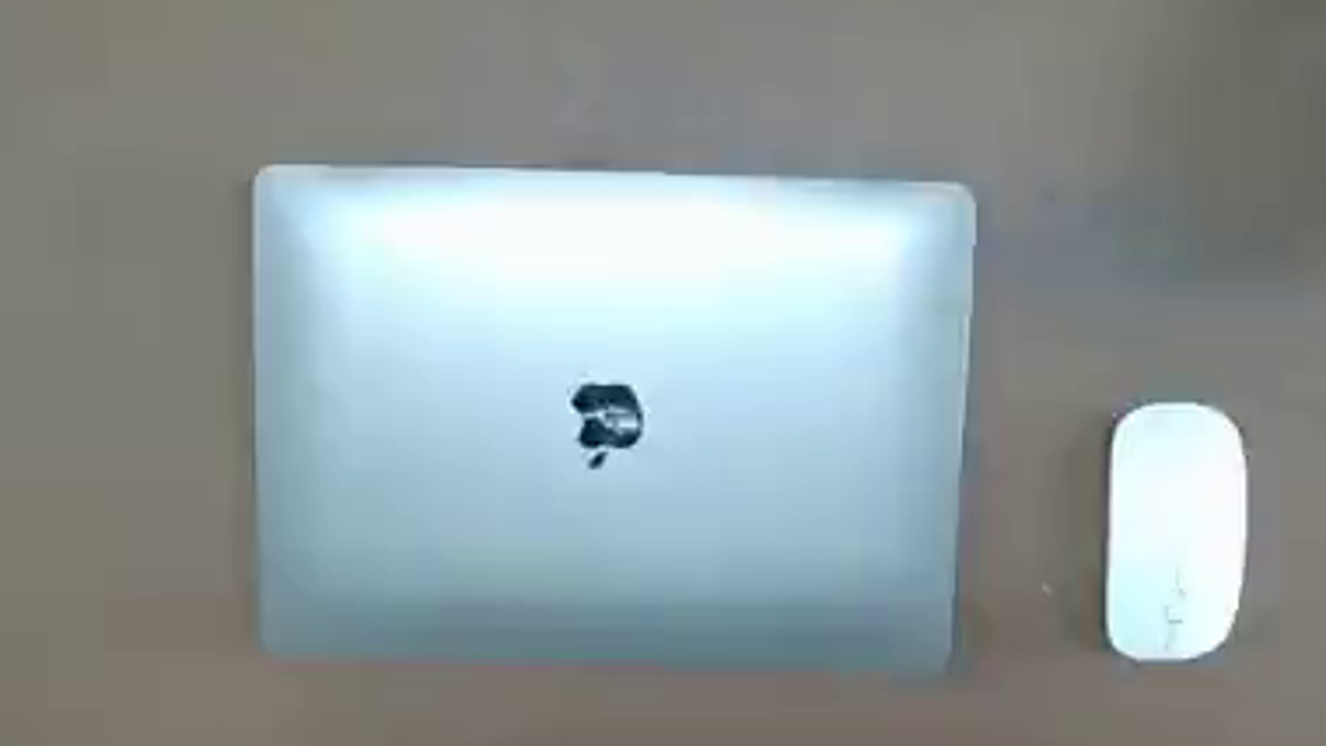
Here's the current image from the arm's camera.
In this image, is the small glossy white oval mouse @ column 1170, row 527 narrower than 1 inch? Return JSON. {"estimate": false}
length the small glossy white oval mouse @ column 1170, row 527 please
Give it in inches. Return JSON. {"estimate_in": 4.3}
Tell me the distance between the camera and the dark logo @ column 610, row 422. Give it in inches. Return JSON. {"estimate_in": 22.8}
